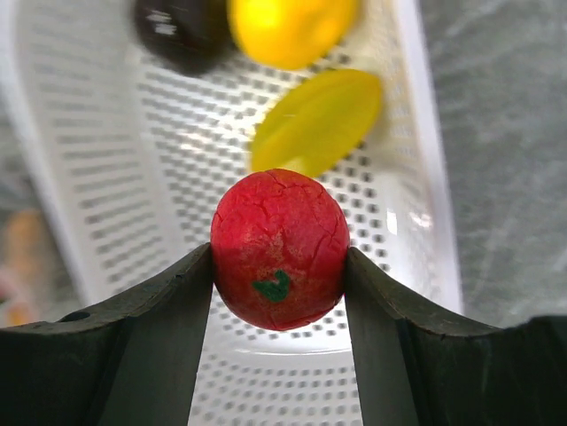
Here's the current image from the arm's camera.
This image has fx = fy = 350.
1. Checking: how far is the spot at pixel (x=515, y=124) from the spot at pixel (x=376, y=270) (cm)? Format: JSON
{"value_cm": 18.1}
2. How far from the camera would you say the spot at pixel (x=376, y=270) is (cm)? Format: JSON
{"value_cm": 11.2}
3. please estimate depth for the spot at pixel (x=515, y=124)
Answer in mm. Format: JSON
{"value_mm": 225}
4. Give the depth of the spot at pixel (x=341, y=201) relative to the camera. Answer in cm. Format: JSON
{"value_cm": 26.4}
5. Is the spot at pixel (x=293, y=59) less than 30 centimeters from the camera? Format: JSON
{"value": true}
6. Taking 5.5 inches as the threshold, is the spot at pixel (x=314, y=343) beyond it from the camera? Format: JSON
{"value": true}
